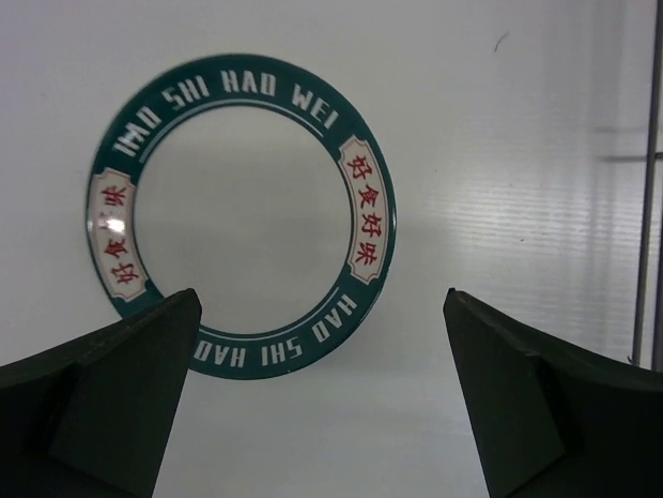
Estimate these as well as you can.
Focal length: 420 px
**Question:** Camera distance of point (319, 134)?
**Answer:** 9.1 inches.

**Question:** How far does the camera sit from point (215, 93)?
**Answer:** 9.3 inches.

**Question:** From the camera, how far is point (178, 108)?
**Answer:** 9.5 inches.

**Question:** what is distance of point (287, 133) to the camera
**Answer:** 9.3 inches.

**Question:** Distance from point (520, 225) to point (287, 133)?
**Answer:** 5.4 inches.

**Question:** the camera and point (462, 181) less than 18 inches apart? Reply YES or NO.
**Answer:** YES.

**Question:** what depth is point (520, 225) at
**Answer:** 8.8 inches.

